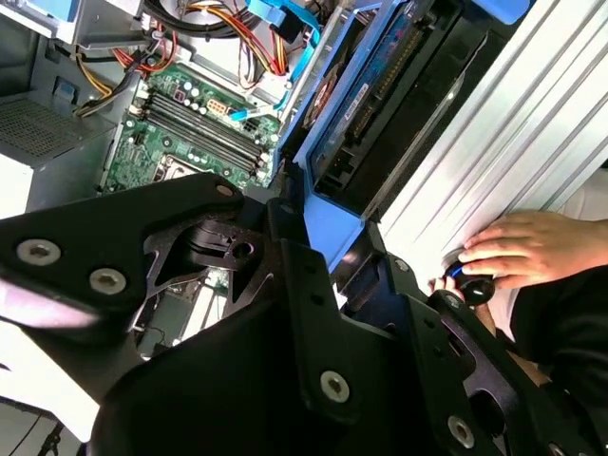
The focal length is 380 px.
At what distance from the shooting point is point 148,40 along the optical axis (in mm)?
356

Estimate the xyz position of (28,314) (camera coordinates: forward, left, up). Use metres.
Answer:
(0.061, 0.045, -0.015)

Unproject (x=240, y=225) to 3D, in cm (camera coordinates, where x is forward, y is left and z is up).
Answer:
(10.6, 1.7, 0.0)

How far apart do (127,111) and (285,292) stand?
0.409m

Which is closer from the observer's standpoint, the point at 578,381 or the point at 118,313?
the point at 118,313

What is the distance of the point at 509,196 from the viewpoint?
468 mm

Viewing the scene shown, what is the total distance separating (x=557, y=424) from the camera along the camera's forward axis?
8.7 centimetres

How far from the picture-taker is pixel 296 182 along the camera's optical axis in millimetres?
144

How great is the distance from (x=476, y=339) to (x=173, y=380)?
0.084m

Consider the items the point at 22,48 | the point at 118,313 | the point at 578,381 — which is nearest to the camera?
the point at 118,313

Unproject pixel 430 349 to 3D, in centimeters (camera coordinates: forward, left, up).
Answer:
(8.5, -2.9, -2.8)

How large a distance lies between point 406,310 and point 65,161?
357 millimetres

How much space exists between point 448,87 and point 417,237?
1.289ft

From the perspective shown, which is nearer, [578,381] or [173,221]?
[173,221]

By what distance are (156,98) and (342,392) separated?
409 mm

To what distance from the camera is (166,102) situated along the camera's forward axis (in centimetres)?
40.3

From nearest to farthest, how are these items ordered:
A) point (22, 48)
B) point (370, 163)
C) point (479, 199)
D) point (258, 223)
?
point (258, 223)
point (370, 163)
point (22, 48)
point (479, 199)

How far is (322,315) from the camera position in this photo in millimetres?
79

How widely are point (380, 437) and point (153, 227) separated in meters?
0.062

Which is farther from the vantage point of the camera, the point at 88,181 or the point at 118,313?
the point at 88,181

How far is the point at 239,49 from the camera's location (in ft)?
1.168

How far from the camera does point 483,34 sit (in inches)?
4.63

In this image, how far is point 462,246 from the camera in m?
0.503
